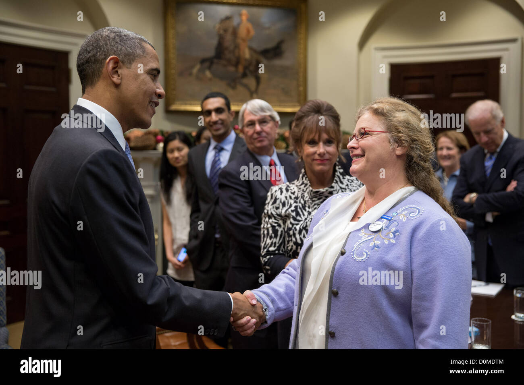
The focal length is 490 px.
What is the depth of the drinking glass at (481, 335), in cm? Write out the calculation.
Opposite edges: (480, 317), (480, 349)
True size ≈ 13.5 cm
Size in the image = 349 - 317 = 32 px
Distance from the camera = focal length * true size / size in the image = 490 * 13.5 / 32 = 206.7 cm
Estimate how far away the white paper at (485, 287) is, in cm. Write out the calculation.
Opposite edges: (471, 283), (503, 287)
True size ≈ 19.9 cm
Size in the image = sqrt((503 - 471)^2 + (287 - 283)^2) = 32 px
Distance from the camera = focal length * true size / size in the image = 490 * 19.9 / 32 = 304.7 cm
